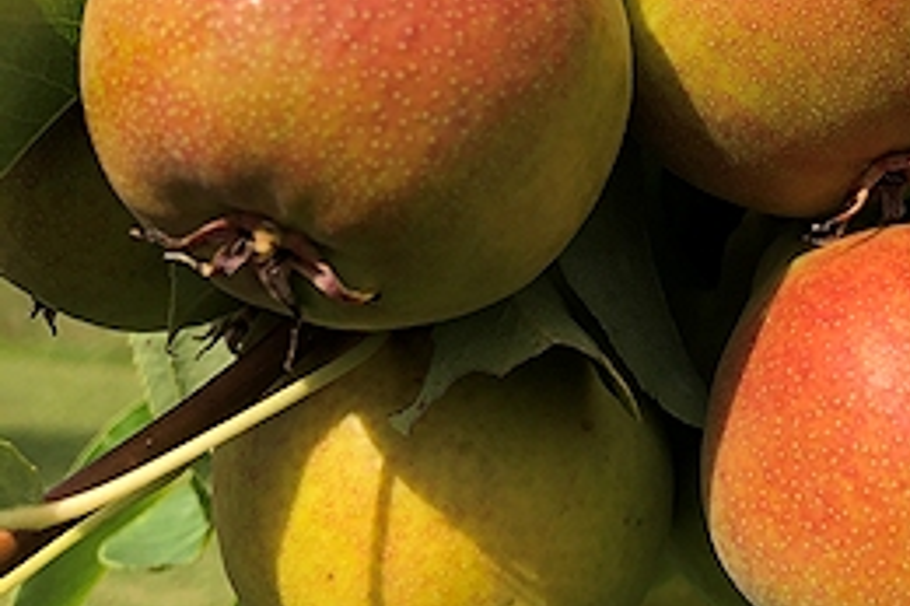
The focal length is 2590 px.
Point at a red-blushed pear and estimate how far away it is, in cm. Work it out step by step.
Position in the image: (362, 61)
Edges: (89, 96), (621, 26)
Size in the image = √((621 − 89)² + (96 − 26)²) = 537 px
Physical size ≈ 5.5 cm
Depth = focal length × physical size / size in the image = 2590 × 5.5 / 537 = 26.5 cm
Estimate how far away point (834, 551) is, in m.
0.289
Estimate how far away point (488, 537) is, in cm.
29.7
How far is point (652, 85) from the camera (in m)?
0.296
